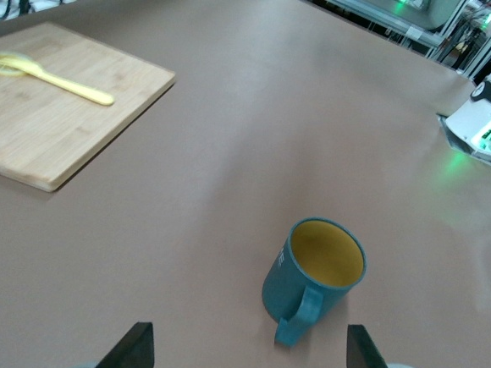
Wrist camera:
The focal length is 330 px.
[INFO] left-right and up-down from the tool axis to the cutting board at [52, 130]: 26.5 cm to the left, 13.6 cm up
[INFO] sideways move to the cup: 6.3 cm to the right
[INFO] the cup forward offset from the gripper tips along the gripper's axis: 18.7 cm
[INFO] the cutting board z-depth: 40.6 cm
